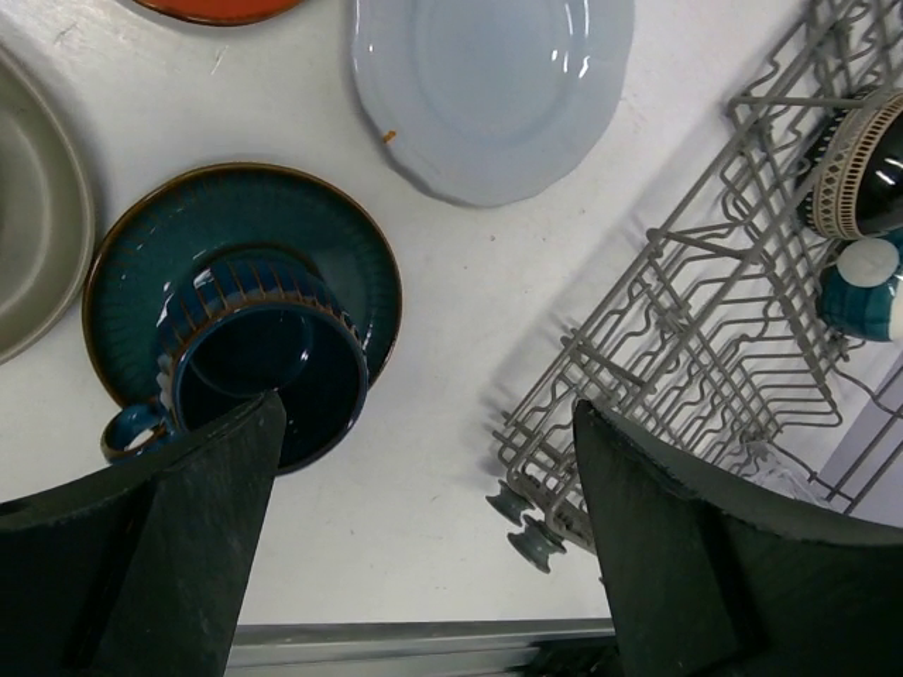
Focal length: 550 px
- To get to the cup at column 256, row 325, does the dark teal plate at column 217, row 210 need to travel up or down in the frame? Return JSON.
- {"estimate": "down"}
- Holding the gripper in place, would the dark teal plate at column 217, row 210 need a rightward shift to come in line with it? Return JSON.
- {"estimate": true}
- Tell me: which way should the gripper move sideways to line up with the rack at column 710, row 346, left or right? Return JSON.
- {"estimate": "right"}
- Reply with right or left: which side of the cup at column 256, row 325 is the rack at column 710, row 346 on in the image? Return JSON.
- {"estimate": "right"}
- Would you say the cup at column 256, row 325 is closer to the viewer than the rack at column 710, row 346, or farther from the viewer? Return JSON.
- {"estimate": "closer"}
